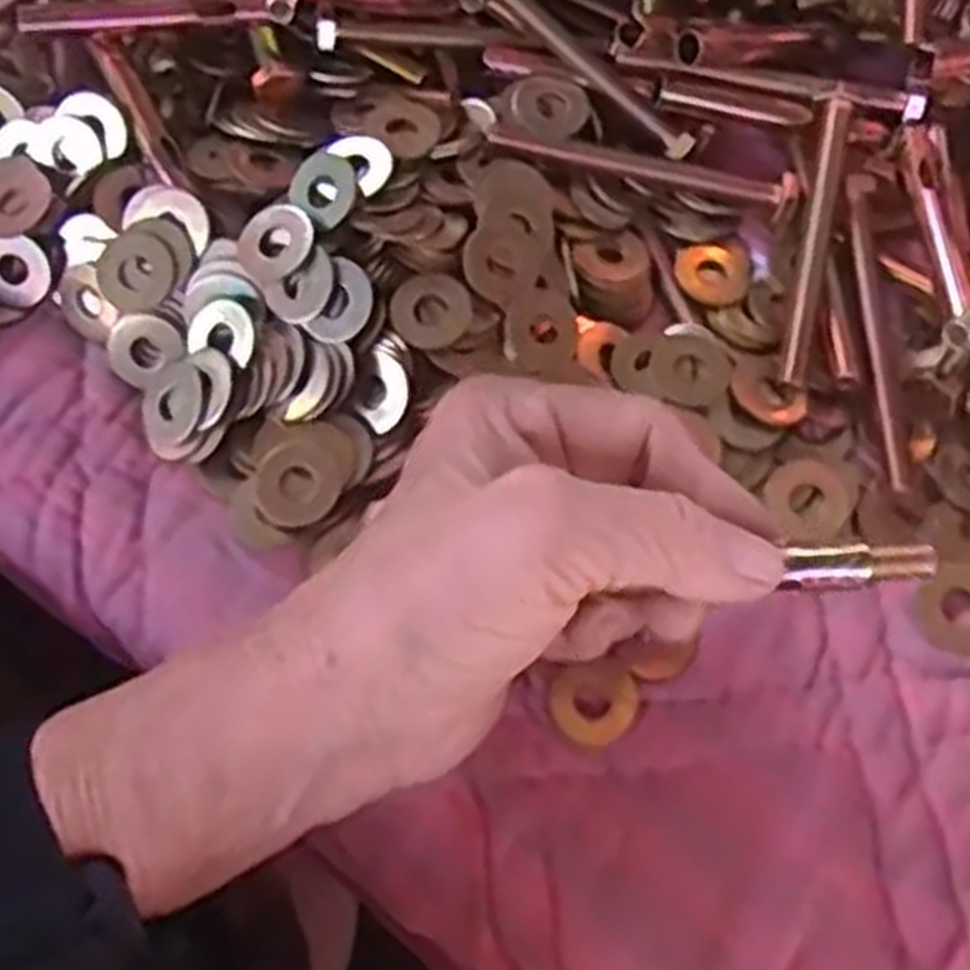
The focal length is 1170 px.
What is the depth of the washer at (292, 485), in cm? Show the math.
Edges: (252, 502), (337, 461)
True size ≈ 2.7 cm
Size in pixels = √((337 - 252)² + (502 - 461)²) = 94 px
Depth = focal length × true size / size in pixels = 1170 × 2.7 / 94 = 33.6 cm
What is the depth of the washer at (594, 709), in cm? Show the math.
Edges: (546, 700), (642, 700)
True size ≈ 2.6 cm
Size in pixels = 642 - 546 = 96 px
Depth = focal length × true size / size in pixels = 1170 × 2.6 / 96 = 31.7 cm
